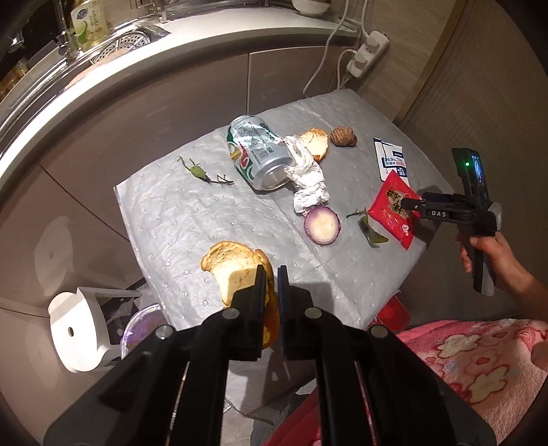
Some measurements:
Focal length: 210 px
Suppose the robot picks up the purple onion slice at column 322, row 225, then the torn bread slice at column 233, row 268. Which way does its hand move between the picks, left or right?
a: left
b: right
a: left
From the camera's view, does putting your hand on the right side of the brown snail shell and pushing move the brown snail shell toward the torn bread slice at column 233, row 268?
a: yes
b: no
a: yes
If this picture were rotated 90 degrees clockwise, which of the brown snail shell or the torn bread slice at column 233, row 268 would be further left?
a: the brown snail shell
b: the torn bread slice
b: the torn bread slice
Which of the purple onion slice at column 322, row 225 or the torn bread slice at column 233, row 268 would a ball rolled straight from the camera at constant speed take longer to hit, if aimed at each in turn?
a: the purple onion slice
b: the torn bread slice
a: the purple onion slice
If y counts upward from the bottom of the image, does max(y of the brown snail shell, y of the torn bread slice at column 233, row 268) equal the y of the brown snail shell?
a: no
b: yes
b: yes
